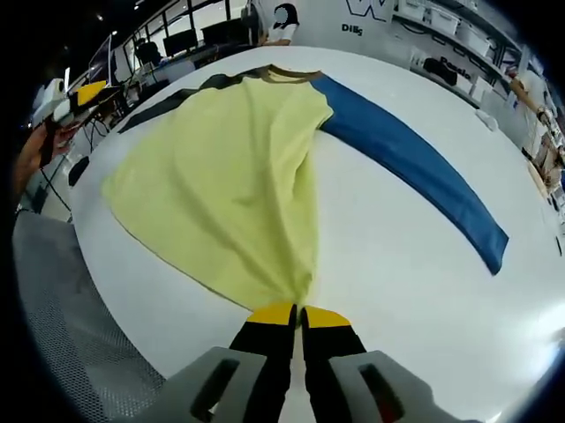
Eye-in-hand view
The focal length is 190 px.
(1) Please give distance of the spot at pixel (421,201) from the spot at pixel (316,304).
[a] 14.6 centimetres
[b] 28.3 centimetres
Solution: a
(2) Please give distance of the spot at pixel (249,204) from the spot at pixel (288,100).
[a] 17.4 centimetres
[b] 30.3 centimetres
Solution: a
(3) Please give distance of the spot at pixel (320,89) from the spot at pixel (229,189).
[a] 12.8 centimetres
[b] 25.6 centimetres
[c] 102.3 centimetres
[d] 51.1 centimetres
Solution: b
